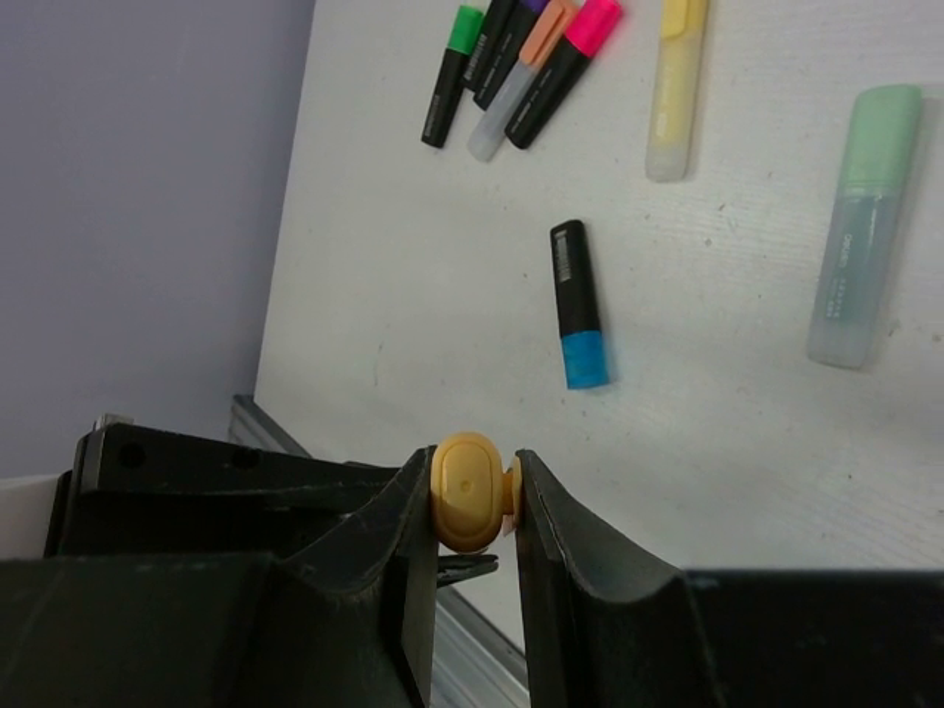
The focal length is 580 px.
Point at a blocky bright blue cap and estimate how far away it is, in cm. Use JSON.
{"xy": [584, 354], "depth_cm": 34.7}
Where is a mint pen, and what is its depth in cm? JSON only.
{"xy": [887, 117], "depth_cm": 23.6}
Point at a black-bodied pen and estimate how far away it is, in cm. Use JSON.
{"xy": [466, 25], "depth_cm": 43.3}
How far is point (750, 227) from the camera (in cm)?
29.1
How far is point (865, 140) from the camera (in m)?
0.242
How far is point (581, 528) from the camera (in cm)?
8.9
